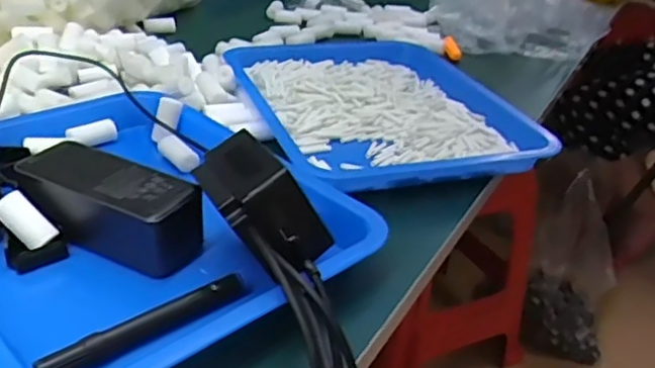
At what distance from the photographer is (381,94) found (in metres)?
0.699

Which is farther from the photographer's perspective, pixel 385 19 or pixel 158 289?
pixel 385 19

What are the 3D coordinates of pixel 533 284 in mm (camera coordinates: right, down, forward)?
(480, 235, 1505)

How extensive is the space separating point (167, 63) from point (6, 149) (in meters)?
0.210

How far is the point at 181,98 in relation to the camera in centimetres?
62.3

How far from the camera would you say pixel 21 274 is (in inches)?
16.60

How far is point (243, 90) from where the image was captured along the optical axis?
0.666 meters

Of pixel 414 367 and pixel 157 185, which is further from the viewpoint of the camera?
pixel 414 367

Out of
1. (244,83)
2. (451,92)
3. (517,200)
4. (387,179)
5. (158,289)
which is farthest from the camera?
(517,200)

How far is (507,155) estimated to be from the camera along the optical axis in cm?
59.1

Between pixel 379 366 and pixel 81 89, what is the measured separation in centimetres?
90.5

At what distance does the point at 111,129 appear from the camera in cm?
58.5

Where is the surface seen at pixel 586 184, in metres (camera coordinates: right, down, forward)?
(0.587, 0.001, 1.459)

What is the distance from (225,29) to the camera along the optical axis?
3.582ft

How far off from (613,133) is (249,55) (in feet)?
3.585

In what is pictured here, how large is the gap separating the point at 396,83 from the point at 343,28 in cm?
21.9

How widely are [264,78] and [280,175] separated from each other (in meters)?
0.347

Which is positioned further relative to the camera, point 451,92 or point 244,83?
point 451,92

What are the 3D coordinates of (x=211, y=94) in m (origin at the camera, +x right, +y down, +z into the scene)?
(-0.119, -0.092, 0.661)

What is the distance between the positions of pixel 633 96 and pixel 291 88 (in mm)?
1019

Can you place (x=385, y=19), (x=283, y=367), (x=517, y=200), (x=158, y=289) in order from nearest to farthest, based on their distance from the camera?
(x=283, y=367), (x=158, y=289), (x=385, y=19), (x=517, y=200)

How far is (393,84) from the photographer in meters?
0.729

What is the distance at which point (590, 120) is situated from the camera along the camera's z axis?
1.532 m
